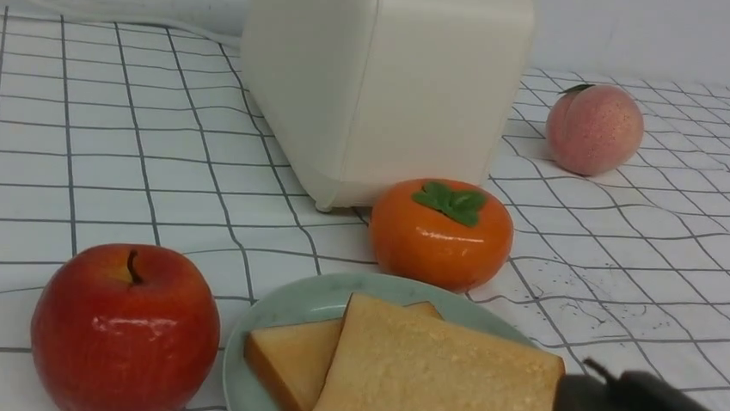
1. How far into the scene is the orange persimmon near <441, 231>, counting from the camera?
Seen from the camera, the orange persimmon near <441, 231> lies at a depth of 0.46 meters.
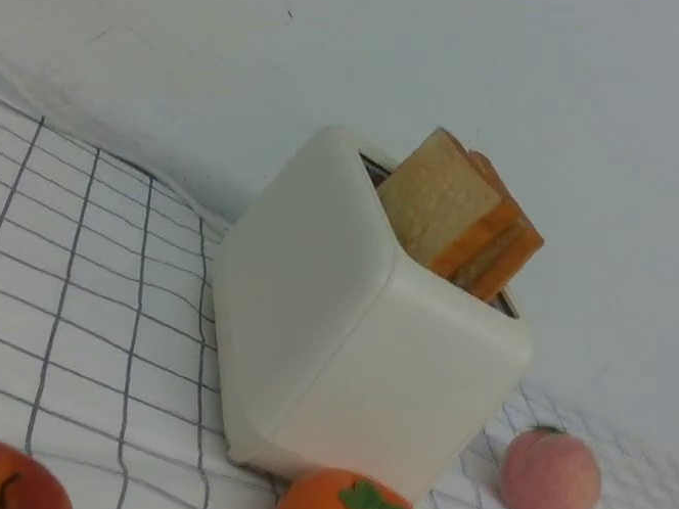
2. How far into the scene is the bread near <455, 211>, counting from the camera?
Seen from the camera, the bread near <455, 211> lies at a depth of 0.53 meters.
